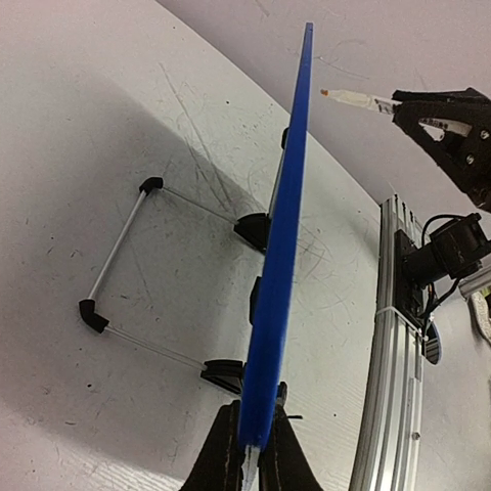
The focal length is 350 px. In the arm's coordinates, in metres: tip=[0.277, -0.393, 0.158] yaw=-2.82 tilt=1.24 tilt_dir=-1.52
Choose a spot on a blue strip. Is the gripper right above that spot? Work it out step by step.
Blue strip: at (266, 345)
Where the gripper would land: (110, 441)
Gap right in the image ~ -0.027 m, after correcting for the viewing angle (in raw pixels, the point is right of the landing spot)
Gap up in the image ~ 0.004 m
Image right, in the arm's axes = (cos(yaw), sin(yaw)) = (cos(-2.82), sin(-2.82)) = (-0.949, -0.316)
Image up, in the arm's axes = (-sin(yaw), cos(yaw)) = (0.316, -0.949)
Move = gap right * image right + gap up * image up = -0.027 * (-0.949, -0.316) + 0.004 * (0.316, -0.949) = (0.027, 0.005) m
New position = tip + move = (0.277, -0.393) + (0.027, 0.005) = (0.304, -0.388) m
Distance to move = sqrt(0.027**2 + 0.005**2) = 0.027 m
Lined up (within 0.02 m)? 0.027 >= 0.02, so no
